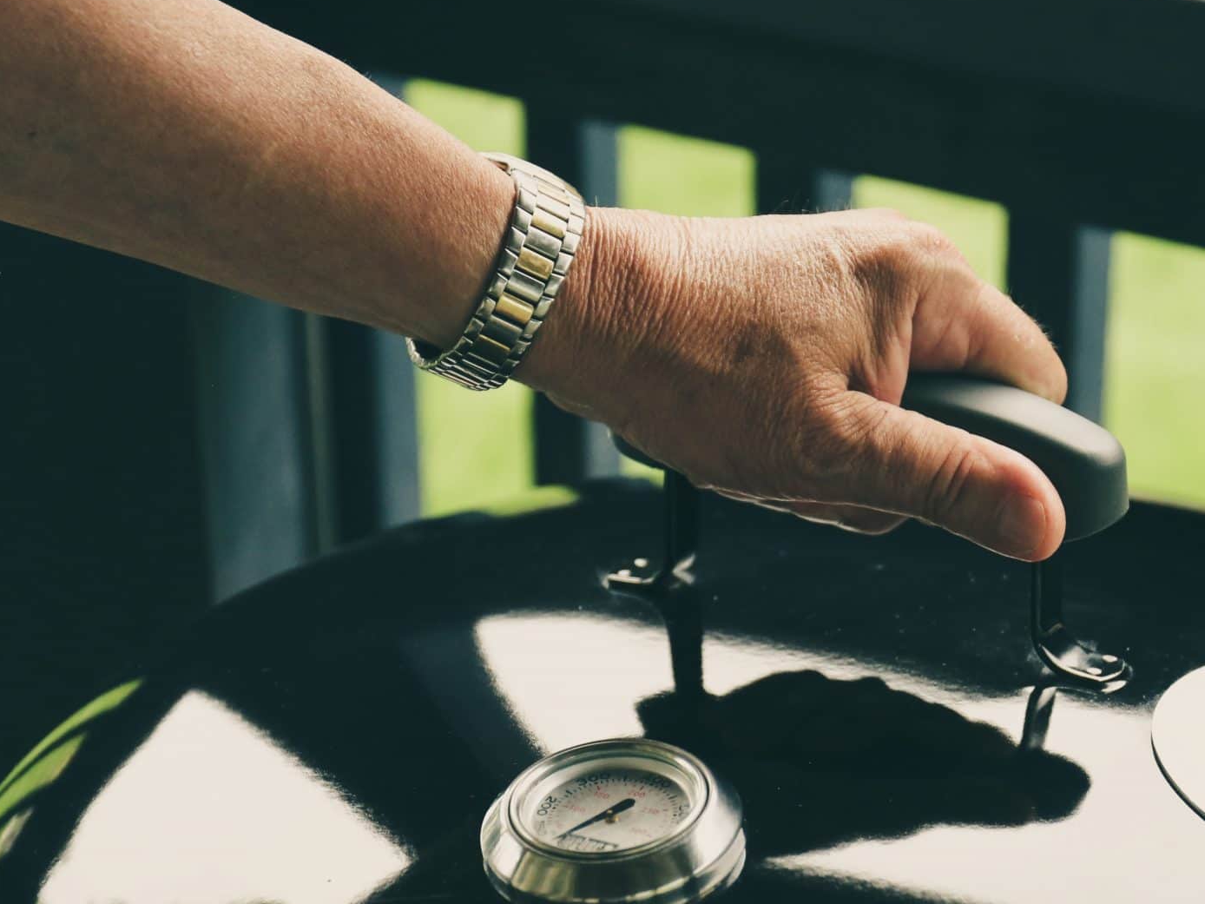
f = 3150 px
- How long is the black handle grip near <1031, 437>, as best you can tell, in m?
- 0.146 m
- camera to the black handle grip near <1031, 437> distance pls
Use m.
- 0.911 m
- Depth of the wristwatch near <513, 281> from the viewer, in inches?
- 37.0 in
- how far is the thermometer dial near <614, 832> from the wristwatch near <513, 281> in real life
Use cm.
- 18.5 cm
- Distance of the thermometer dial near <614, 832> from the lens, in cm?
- 85.2 cm
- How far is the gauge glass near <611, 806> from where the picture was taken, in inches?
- 34.0 in
